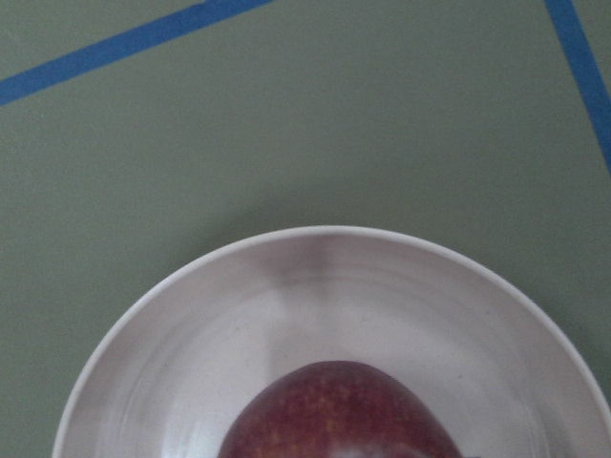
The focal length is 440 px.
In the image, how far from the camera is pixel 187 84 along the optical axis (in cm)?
17.9

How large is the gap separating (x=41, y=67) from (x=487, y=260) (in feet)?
0.65

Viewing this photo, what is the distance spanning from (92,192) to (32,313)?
0.06m

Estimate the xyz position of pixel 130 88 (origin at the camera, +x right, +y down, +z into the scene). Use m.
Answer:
(-0.071, -0.058, 0.180)

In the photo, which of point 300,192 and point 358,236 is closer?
point 358,236

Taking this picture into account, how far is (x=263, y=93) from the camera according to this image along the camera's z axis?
0.584ft

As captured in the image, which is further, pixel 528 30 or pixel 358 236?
pixel 528 30

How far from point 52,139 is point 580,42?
216mm

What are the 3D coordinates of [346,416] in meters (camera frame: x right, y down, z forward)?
(0.010, 0.047, 0.113)

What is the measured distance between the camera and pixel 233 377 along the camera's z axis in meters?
0.17

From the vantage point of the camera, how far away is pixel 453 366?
16.8cm

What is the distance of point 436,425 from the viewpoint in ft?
0.40

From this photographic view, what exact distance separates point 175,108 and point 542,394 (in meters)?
0.18

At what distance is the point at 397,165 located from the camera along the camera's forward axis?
0.18m

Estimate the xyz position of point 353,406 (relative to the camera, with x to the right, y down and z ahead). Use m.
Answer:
(0.013, 0.046, 0.116)

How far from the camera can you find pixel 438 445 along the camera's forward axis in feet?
0.37

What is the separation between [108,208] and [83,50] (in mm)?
66

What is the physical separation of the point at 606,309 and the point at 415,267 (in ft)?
0.27

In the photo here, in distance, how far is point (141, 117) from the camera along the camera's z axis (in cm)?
18.0

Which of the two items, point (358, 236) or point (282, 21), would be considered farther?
point (282, 21)

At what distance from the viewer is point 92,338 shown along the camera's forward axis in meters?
0.18
